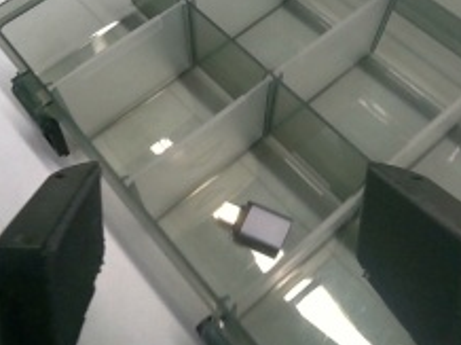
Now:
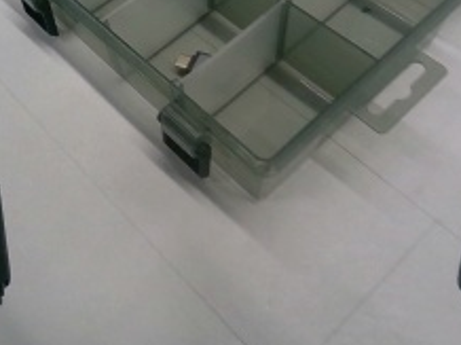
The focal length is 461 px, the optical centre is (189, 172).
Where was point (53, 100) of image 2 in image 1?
hidden
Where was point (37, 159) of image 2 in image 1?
hidden
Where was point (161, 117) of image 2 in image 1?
[203, 332]
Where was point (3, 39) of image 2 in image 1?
[0, 148]
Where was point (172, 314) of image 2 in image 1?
out of view
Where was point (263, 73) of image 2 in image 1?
[333, 235]
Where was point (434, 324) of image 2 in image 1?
out of view
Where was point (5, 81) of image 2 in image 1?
out of view
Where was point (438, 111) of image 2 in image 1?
out of view
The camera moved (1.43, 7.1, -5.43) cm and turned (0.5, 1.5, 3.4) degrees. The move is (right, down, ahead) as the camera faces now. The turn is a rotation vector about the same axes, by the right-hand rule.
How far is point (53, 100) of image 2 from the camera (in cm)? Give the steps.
Same point in image 1: hidden, so can't triangulate
Depth ≈ 23.5 cm
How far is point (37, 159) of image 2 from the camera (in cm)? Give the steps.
Same point in image 1: hidden, so can't triangulate
Depth ≈ 22.2 cm
